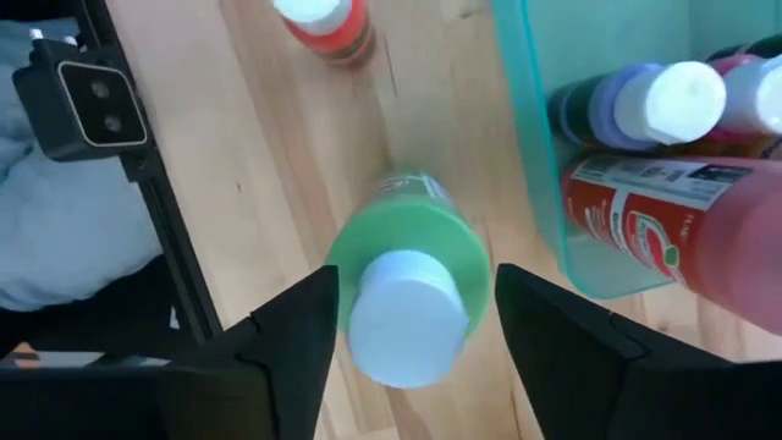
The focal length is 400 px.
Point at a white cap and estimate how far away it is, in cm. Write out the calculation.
Location: (408, 324)
Edges: (355, 305), (464, 335)
Size in the image = √((464 − 355)² + (335 − 305)²) = 113 px
Physical size ≈ 2.5 cm
Depth = focal length × physical size ÷ size in the image = 400 × 2.5 ÷ 113 = 8.8 cm
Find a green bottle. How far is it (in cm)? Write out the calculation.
Location: (408, 256)
Edges: (354, 362), (456, 209)
Size in the image = √((456 − 354)² + (362 − 209)²) = 184 px
Physical size ≈ 4.8 cm
Depth = focal length × physical size ÷ size in the image = 400 × 4.8 ÷ 184 = 10.4 cm
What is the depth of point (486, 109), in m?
0.23
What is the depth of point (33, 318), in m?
0.54
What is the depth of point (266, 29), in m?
0.23
